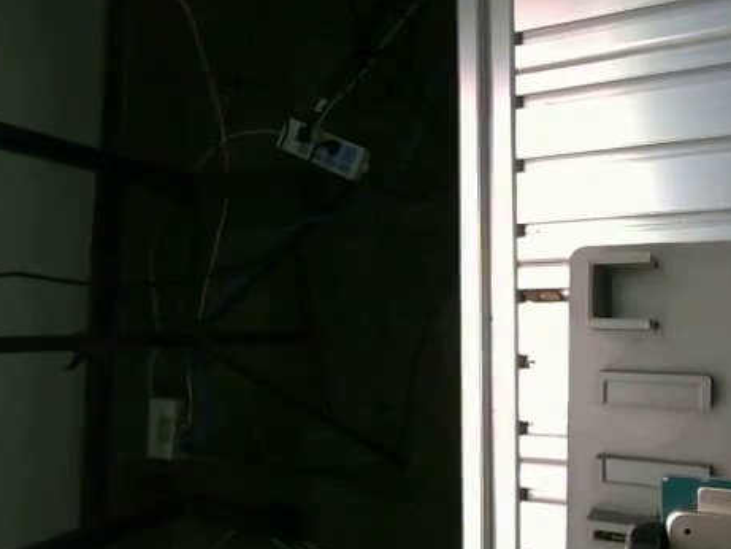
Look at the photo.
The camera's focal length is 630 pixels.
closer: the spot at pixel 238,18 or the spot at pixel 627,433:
The spot at pixel 627,433.
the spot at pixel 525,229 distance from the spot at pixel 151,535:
1.66 meters.
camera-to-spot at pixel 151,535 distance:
1.70 meters.
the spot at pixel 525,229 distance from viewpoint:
0.37 meters.
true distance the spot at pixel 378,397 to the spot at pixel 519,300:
1.03 meters.
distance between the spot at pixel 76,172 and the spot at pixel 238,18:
0.57 meters.
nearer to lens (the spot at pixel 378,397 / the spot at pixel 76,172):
The spot at pixel 378,397.
